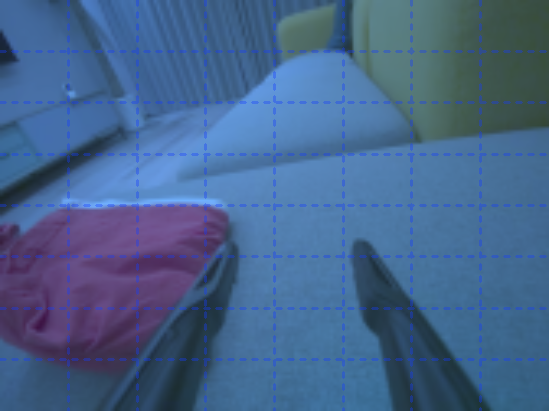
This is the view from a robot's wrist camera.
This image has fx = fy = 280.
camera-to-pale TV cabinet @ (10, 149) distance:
1985 mm.
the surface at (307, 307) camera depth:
181 mm.
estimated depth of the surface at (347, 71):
1186 mm.
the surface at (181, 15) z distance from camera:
3406 mm.
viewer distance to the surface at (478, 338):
139 mm.
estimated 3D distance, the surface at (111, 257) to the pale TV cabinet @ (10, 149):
2493 mm.
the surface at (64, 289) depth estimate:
177 mm.
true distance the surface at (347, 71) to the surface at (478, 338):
1236 mm.
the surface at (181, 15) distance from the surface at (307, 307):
4075 mm.
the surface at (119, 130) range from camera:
3113 mm.
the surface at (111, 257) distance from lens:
197 mm.
